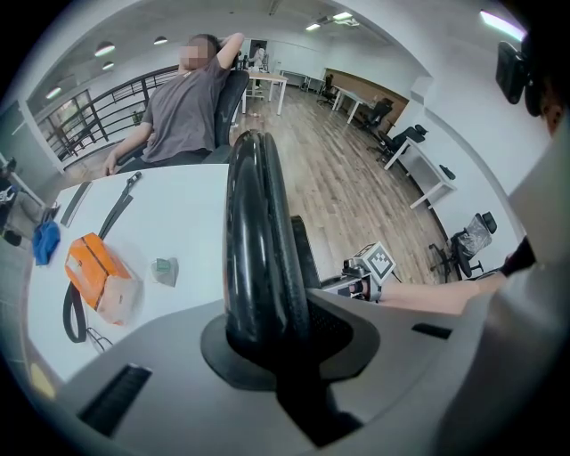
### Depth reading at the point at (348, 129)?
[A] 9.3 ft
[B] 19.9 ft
[A]

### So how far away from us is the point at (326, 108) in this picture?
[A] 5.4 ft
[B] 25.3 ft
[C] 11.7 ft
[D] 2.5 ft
[C]

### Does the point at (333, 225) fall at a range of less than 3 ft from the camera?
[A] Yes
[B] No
[B]

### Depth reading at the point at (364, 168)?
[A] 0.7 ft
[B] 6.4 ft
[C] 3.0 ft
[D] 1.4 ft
[B]

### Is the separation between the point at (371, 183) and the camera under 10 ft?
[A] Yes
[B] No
[A]

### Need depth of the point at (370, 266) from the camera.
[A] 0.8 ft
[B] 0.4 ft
[A]

